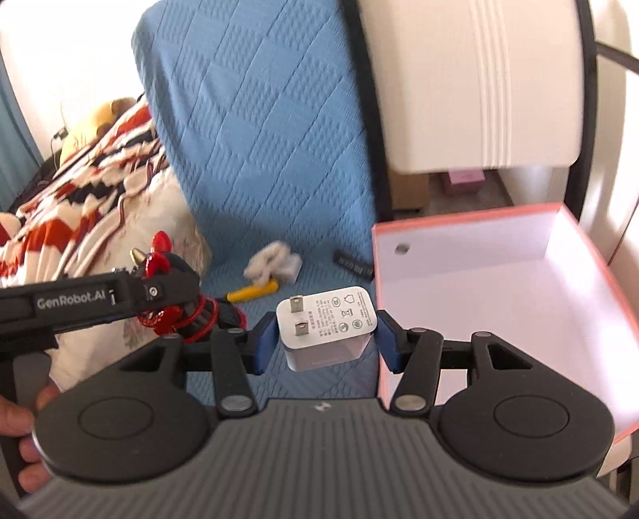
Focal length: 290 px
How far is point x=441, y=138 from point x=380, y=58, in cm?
About 12.7 centimeters.
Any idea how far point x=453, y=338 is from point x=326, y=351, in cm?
About 33.3 centimeters.
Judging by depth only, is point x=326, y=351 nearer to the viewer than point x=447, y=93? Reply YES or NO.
YES.
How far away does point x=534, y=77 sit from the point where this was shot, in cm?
About 26.3 centimeters.
